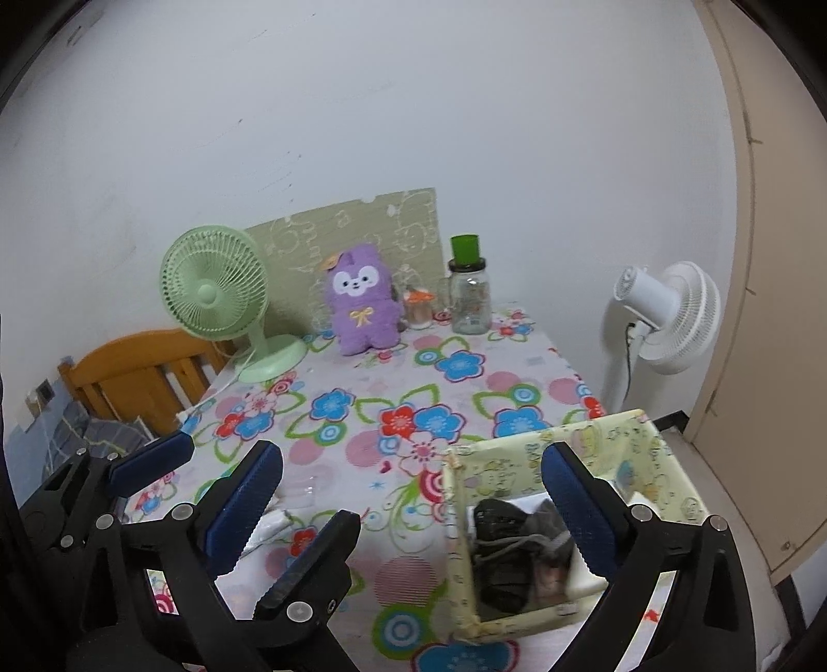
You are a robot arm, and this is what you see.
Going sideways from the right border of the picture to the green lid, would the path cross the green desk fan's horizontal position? no
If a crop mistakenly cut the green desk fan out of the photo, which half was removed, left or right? left
